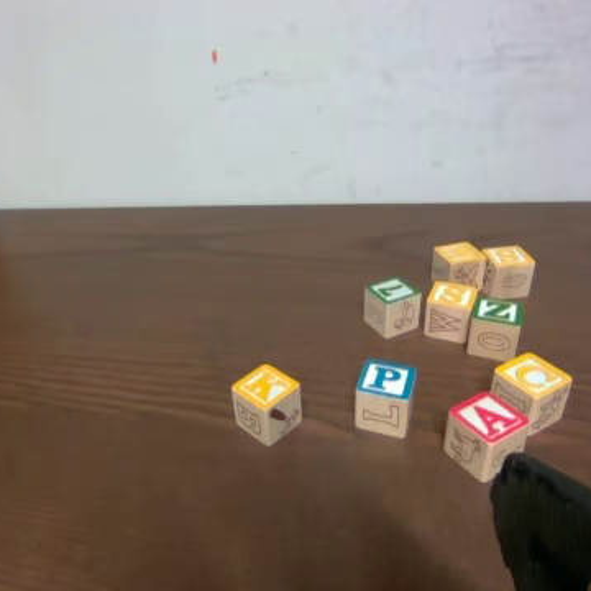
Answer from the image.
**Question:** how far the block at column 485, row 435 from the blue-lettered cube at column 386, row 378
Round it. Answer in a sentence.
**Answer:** Going straight from the block at column 485, row 435 to the blue-lettered cube at column 386, row 378 covers 6 centimetres.

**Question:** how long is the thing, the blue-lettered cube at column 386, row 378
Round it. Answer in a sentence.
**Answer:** The estimated length of the blue-lettered cube at column 386, row 378 is 4 centimetres.

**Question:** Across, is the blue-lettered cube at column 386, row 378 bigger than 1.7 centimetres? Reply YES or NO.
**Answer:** YES

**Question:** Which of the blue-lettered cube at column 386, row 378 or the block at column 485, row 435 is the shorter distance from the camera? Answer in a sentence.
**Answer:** Measured from the camera, the closer of the blue-lettered cube at column 386, row 378 and the block at column 485, row 435 is the block.

